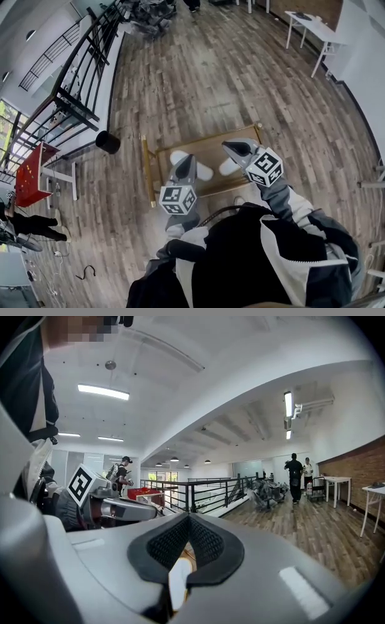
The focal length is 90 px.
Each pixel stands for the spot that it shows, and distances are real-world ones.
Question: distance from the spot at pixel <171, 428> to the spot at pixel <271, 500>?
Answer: The distance is about 3.51 m.

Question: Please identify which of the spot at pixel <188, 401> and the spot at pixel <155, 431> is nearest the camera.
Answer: The nearer one is the spot at pixel <188, 401>.

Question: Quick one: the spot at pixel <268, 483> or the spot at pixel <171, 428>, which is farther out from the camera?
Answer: The spot at pixel <268, 483> lies farther out.

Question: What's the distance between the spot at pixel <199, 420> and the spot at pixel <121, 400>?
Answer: Around 3.00 m, point to point.

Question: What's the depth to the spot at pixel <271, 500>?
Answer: Depth: 2.25 m.

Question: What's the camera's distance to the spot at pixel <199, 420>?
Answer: That's 1.63 m.

